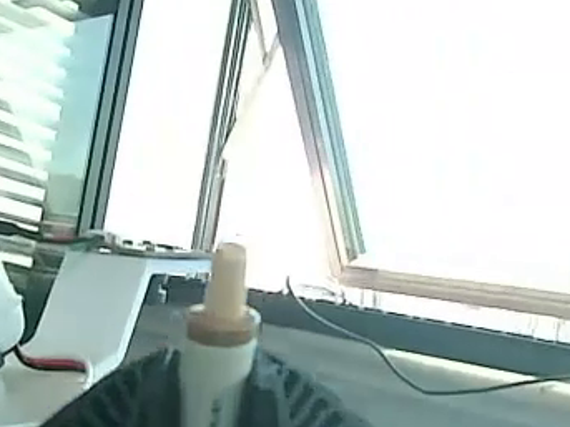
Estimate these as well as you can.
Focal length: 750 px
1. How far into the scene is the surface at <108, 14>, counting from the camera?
approx. 83.6 cm
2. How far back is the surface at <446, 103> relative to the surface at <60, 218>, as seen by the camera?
approx. 13.2 cm
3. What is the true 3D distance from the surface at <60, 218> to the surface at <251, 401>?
approx. 73.3 cm
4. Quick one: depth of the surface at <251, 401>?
approx. 12.0 cm
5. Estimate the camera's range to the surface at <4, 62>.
approx. 78.2 cm
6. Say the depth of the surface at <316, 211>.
approx. 110.1 cm
